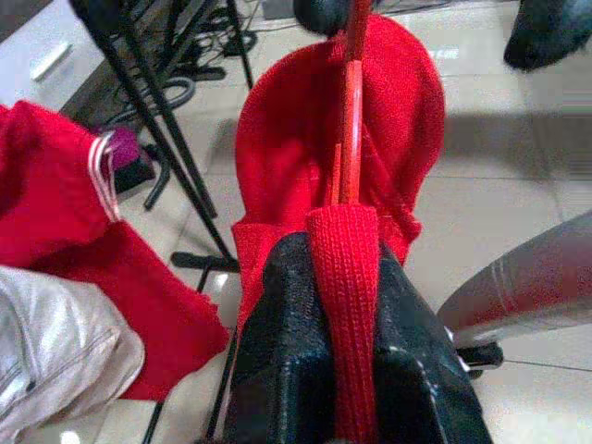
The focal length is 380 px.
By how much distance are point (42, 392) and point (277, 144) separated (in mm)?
351

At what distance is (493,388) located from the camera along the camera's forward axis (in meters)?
0.791

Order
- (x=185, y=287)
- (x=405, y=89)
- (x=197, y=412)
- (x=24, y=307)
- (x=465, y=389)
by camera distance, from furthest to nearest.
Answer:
(x=197, y=412), (x=185, y=287), (x=24, y=307), (x=405, y=89), (x=465, y=389)

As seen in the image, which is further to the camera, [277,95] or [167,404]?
[167,404]

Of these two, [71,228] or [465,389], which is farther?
[71,228]

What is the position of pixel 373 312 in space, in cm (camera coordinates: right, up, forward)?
(1.2, -1.4, 6.0)

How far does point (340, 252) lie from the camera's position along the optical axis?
0.060 m

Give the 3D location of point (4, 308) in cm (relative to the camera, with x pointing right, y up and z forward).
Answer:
(-23.9, -7.0, 30.4)

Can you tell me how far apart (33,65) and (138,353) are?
0.883m

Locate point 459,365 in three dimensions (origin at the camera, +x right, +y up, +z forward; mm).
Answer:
(26, -23, 60)

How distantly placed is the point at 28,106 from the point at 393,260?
38.1 centimetres

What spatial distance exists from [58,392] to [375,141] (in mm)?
395

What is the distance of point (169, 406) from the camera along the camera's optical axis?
89.3 centimetres

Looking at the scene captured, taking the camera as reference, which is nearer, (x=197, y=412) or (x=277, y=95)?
(x=277, y=95)

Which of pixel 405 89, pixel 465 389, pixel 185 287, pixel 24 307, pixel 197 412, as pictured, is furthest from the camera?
pixel 197 412

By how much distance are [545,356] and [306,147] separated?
0.906m

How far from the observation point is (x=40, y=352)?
335 mm

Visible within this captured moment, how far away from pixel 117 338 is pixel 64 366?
0.073m

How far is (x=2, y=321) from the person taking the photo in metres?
0.301

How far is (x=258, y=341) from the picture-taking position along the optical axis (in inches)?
2.42

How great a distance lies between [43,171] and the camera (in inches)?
14.19

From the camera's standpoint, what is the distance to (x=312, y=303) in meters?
0.064

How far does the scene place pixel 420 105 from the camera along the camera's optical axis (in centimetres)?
13.3
